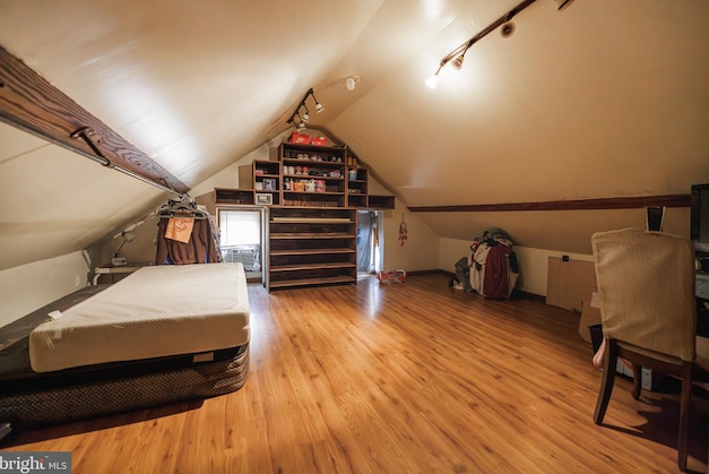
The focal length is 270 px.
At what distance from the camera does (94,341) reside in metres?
1.47

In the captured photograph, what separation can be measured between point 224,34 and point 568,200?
3.36 m

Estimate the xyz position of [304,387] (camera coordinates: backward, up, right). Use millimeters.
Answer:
(-1903, -1054, -350)

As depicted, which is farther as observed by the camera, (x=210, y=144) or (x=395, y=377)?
(x=210, y=144)

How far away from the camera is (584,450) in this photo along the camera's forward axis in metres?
1.38

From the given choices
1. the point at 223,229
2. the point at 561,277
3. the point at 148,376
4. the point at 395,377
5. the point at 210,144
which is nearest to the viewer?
the point at 148,376

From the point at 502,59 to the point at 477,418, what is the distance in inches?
98.2

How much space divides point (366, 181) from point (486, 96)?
280 cm

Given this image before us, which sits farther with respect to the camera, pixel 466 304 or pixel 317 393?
pixel 466 304

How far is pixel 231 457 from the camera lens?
1339 mm

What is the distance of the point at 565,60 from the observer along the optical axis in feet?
5.98

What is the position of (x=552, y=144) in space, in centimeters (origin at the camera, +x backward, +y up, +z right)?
(-241, 83, 177)

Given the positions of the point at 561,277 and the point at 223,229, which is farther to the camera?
the point at 223,229

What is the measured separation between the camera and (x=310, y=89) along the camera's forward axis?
285 cm

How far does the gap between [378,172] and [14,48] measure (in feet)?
15.3

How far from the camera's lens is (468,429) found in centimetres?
153

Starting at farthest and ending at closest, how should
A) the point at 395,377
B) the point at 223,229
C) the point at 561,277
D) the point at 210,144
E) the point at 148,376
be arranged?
the point at 223,229
the point at 561,277
the point at 210,144
the point at 395,377
the point at 148,376

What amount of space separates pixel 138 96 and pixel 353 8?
1.22 metres

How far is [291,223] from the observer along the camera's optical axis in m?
4.82

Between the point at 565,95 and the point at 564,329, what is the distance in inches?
92.0

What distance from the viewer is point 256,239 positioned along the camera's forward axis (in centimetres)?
501

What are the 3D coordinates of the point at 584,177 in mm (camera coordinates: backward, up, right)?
(-2512, 558, 2134)

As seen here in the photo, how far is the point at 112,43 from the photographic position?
2.54 ft
